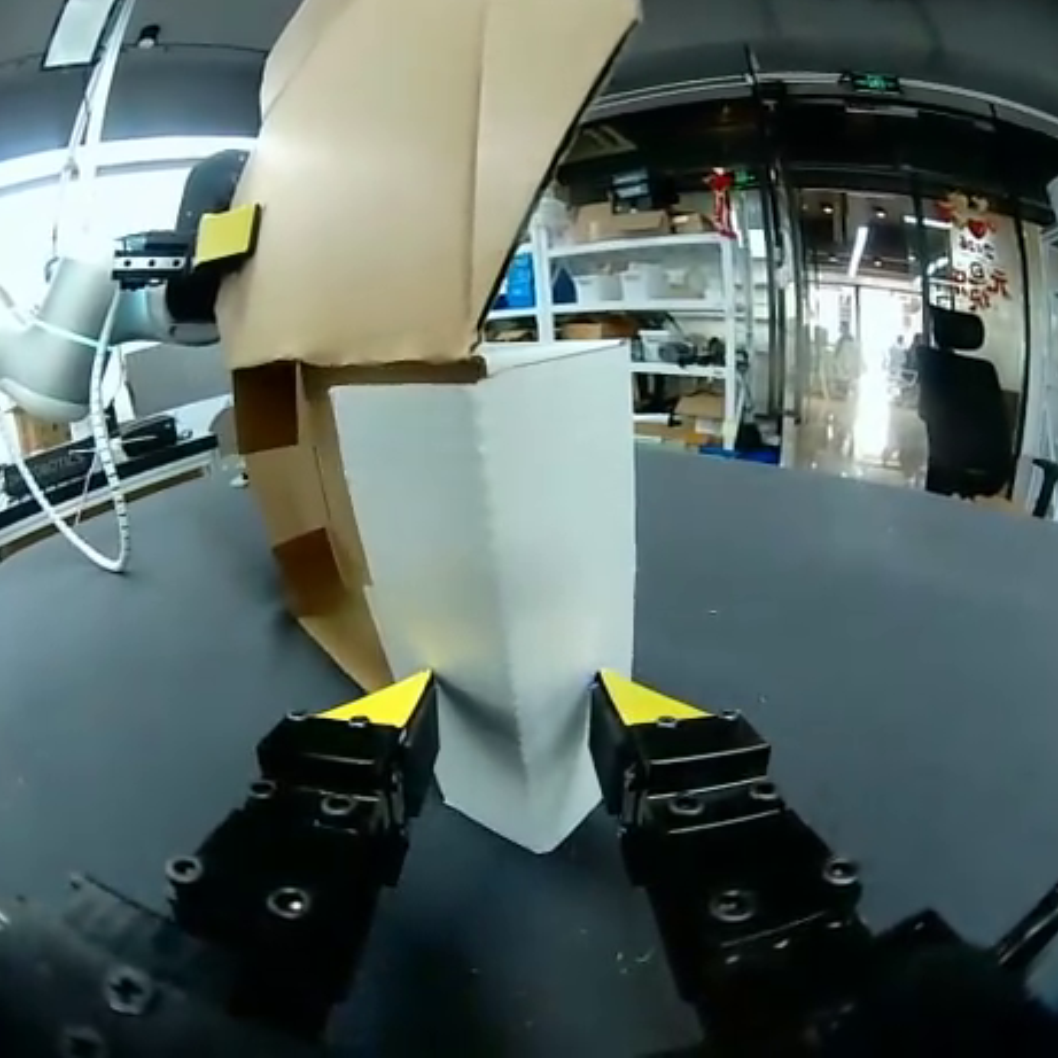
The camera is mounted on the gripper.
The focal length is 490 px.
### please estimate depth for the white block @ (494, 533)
approximately 0.078 m

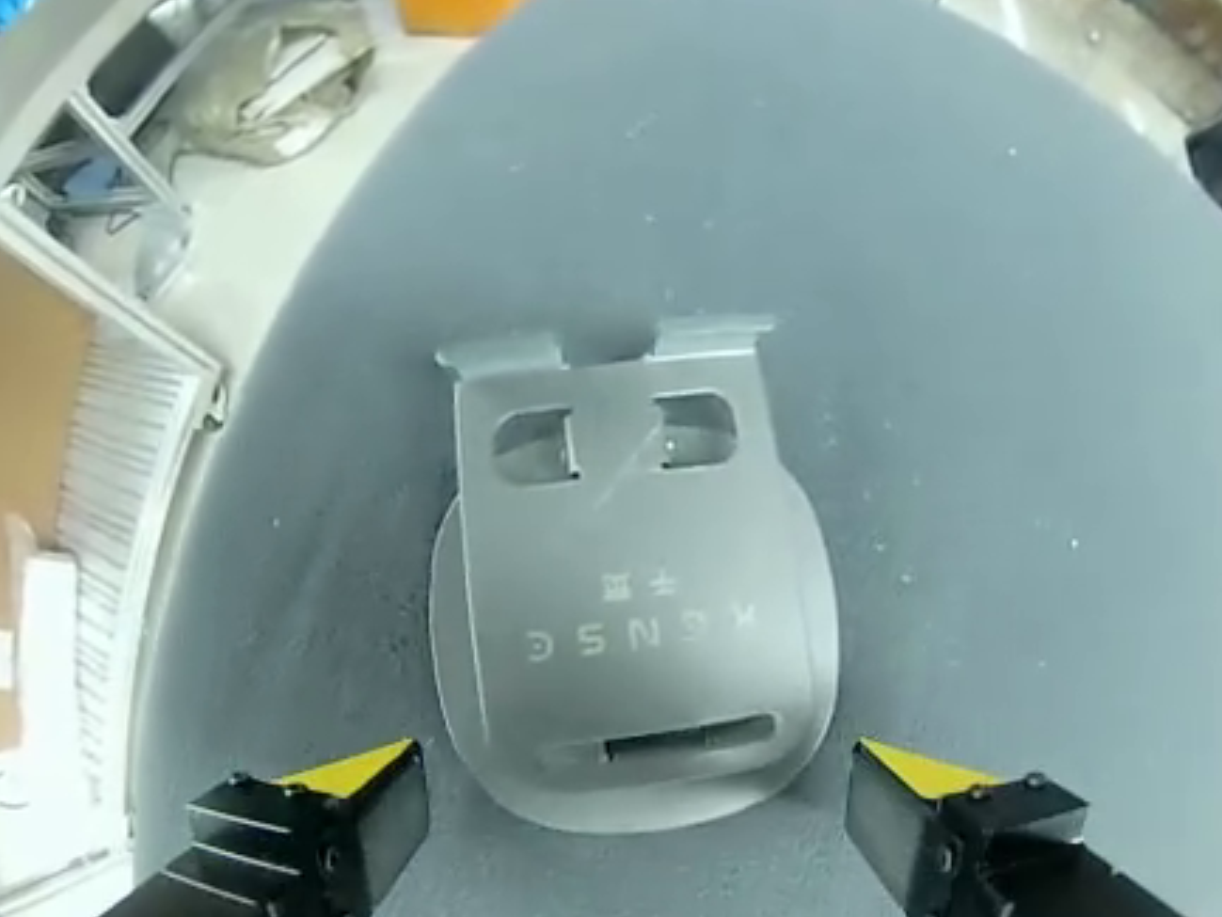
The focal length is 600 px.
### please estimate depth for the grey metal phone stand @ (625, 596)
approximately 0.103 m

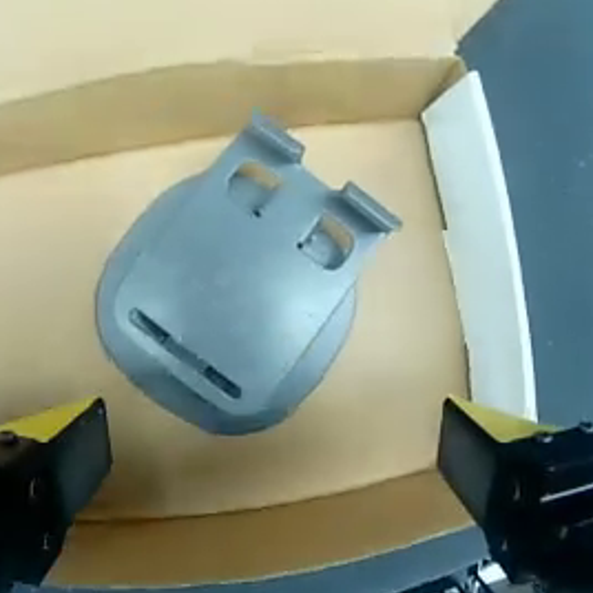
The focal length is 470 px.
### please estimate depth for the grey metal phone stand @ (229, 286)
approximately 0.149 m

